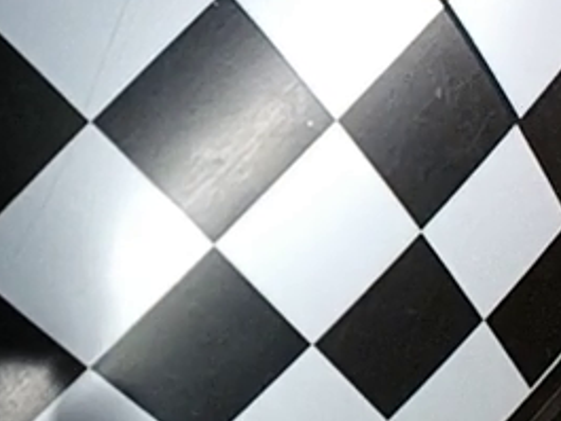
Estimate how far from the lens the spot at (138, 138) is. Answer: I'd say 4.6 inches.
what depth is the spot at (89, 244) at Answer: The camera is 4.7 inches from the spot at (89, 244).
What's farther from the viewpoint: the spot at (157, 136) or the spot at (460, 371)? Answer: Farther: the spot at (460, 371)
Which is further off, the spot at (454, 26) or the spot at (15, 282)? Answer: That would be the spot at (454, 26).
